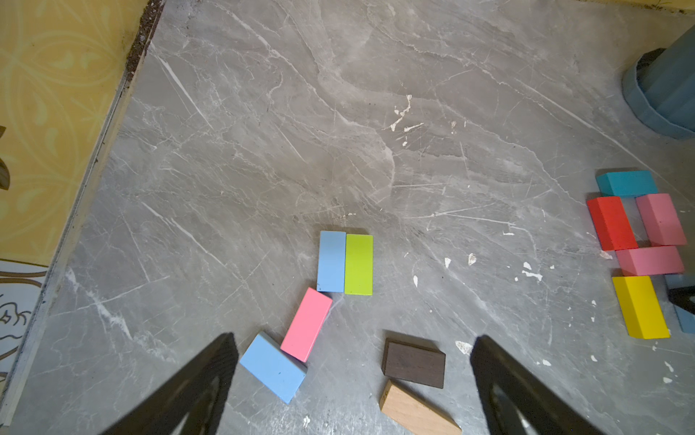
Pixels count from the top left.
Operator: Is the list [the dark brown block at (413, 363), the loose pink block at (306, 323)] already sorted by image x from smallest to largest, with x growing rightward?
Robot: no
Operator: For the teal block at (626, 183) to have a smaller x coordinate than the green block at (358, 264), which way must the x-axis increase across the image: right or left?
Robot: left
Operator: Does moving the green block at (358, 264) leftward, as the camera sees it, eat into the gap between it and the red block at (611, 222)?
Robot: no
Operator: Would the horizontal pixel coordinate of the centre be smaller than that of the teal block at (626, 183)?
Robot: yes
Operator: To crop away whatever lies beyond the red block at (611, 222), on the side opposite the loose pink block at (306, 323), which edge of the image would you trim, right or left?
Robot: right
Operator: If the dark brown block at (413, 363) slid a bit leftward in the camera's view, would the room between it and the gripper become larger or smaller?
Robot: smaller
